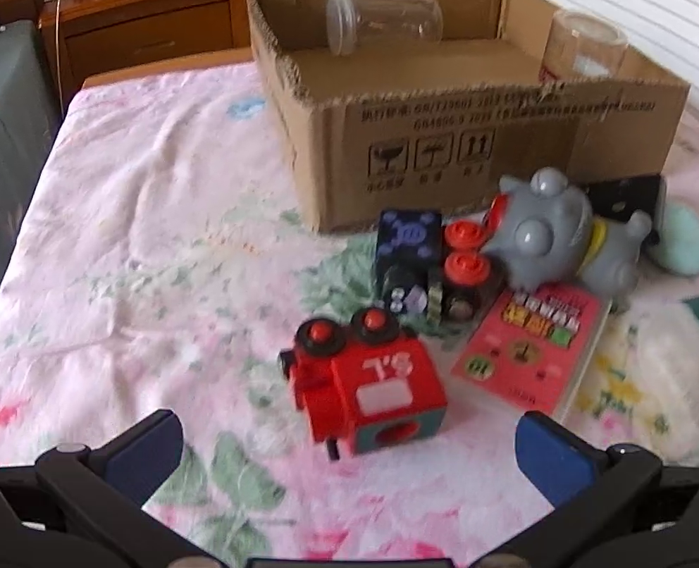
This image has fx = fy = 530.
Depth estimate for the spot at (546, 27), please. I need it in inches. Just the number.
15.6
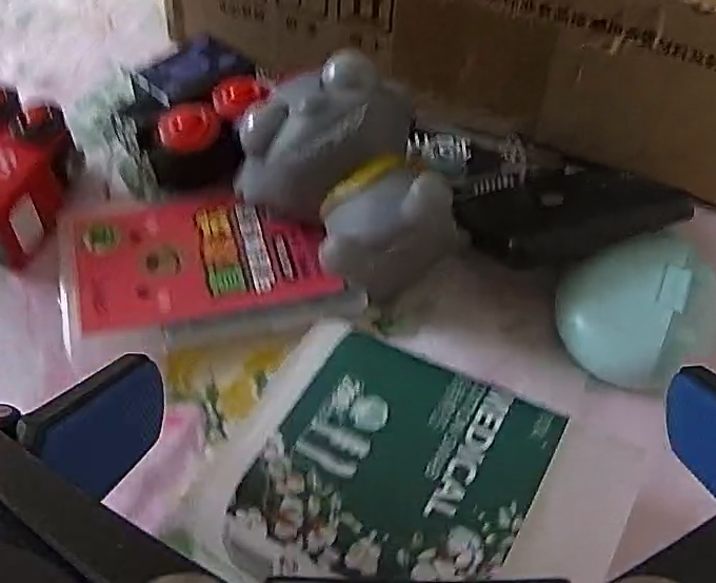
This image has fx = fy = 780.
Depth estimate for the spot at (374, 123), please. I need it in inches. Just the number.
8.3
